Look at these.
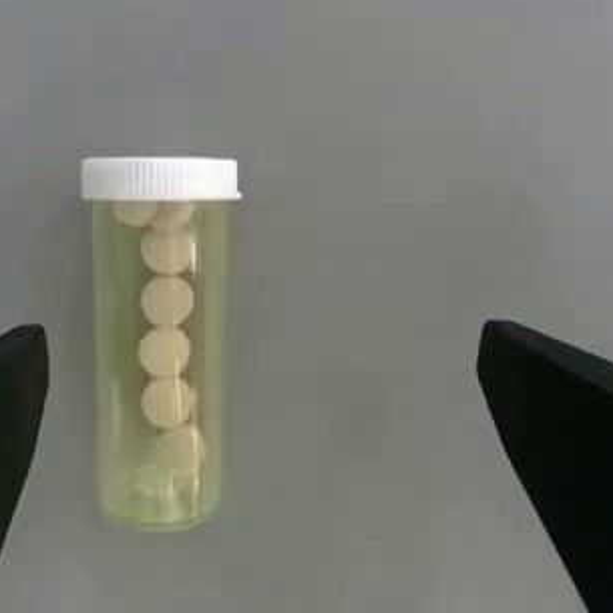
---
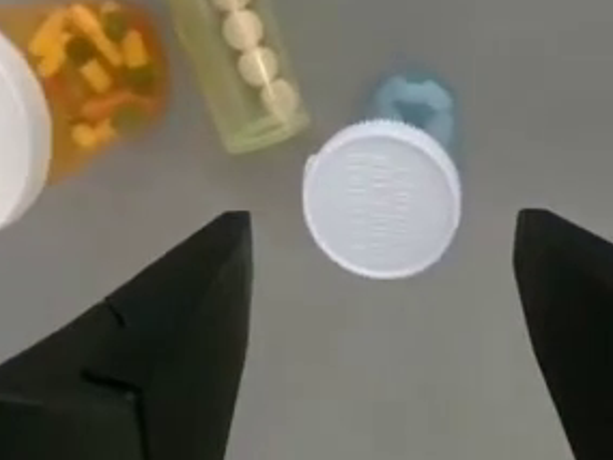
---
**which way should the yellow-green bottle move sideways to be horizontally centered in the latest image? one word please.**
Right

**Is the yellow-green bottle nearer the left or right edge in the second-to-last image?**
Left

